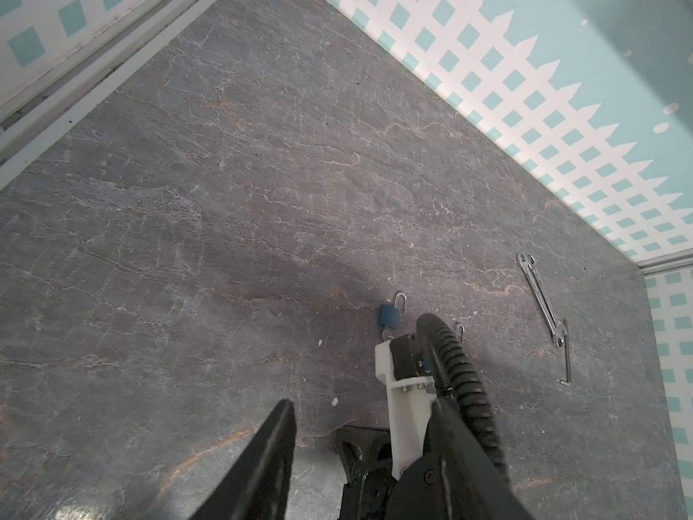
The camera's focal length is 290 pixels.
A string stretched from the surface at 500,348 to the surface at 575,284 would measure 292 millimeters.
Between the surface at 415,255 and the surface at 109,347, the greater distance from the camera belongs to the surface at 415,255.
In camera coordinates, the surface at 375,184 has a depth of 429 millimeters.
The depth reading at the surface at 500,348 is 443 millimeters.
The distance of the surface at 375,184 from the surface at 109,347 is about 344 millimeters.
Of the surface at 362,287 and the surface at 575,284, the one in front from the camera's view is the surface at 362,287.
